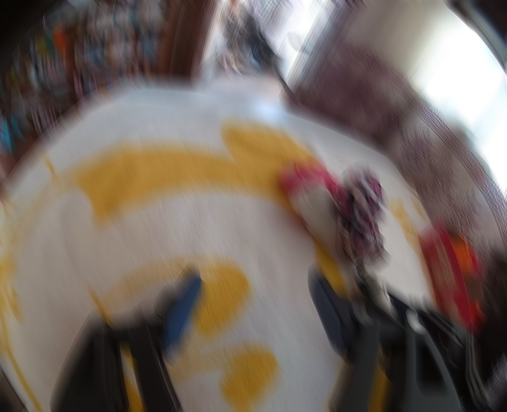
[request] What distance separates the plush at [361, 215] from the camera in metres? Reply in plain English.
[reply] I'd say 0.143 m.
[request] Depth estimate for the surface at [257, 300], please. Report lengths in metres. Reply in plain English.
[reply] Depth: 0.135 m.
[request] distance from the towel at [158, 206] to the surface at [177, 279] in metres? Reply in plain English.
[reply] About 0.068 m.
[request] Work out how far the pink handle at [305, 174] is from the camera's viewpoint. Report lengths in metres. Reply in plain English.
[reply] Depth: 0.193 m.
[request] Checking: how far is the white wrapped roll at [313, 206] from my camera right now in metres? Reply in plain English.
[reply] About 0.159 m from the camera.
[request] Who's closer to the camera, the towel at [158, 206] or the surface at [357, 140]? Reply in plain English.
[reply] The towel at [158, 206], by the look of it.
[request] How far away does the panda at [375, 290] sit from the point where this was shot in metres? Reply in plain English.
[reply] 0.139 m, roughly.
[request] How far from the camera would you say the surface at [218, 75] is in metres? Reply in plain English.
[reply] 2.408 m or so.
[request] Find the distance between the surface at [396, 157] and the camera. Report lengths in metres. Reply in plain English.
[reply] It's about 0.482 m away.
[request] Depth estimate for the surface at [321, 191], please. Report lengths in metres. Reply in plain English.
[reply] 0.159 m, roughly.
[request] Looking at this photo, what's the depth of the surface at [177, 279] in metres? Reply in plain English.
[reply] It's roughly 0.126 m from the lens.
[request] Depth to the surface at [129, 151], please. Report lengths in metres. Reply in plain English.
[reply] About 0.179 m.
